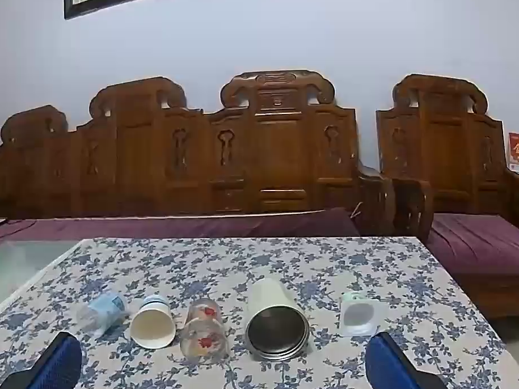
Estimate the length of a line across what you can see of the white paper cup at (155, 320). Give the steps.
True span: about 7.0 cm
Edges: (130, 325), (174, 318)
Span in the image = sqrt((174 - 130)^2 + (325 - 318)^2) = 45 px
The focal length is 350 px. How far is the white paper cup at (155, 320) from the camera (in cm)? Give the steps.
Distance = focal length * true span / span in the image = 350 * 7.0 / 45 = 54.4 cm
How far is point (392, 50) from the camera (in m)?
1.340
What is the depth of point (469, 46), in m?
1.222
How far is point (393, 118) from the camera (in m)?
1.418
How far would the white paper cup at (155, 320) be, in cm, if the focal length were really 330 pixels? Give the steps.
Distance = focal length * true span / span in the image = 330 * 7.0 / 45 = 51.3 cm
